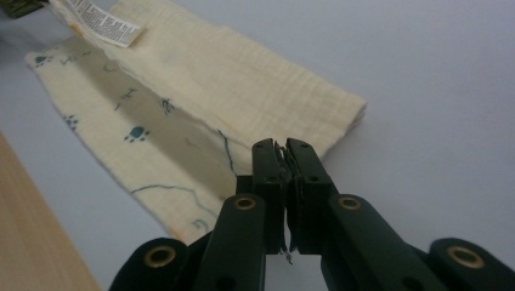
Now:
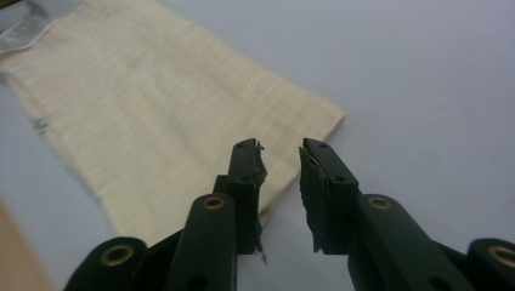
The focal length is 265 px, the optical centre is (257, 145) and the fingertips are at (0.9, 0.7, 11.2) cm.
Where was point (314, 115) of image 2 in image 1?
[335, 105]
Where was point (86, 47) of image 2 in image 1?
[122, 41]
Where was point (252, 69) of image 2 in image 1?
[279, 57]
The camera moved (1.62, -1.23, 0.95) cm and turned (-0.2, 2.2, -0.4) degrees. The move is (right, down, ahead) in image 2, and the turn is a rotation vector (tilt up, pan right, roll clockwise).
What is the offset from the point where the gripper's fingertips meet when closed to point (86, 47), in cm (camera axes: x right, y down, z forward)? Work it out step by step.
In image 1: (122, 41)
Lens distortion: small
Corrected for the turn = (122, 41) rotated by (0.2, -2.2, 0.4) degrees = (109, 37)
Disparity in x = 109 - 86 = 23 px
Pixels from centre = 109 - 257 = -148 px
Depth = (focal length * move right - pixels from centre * move ahead) / disparity = (265 * 1.62 - (-148) * 0.95) / 23 = (429.3 - (-140.6)) / 23 = 569.9 / 23 = 24.8 cm
Right of the camera = (x - centre x) * depth / focal length = (86 - 257) * 24.8 / 265 = -16.0 cm
Down from the camera = (y - centre y) * depth / focal length = (47 - 145) * 24.8 / 265 = -9.2 cm
From the fingertips = (right, down, depth) - fingertips = (-16.0, -9.2, 24.8) - (0.9, 0.7, 11.2) = (-16.9, -9.9, 13.6) cm
Between the fingers? no
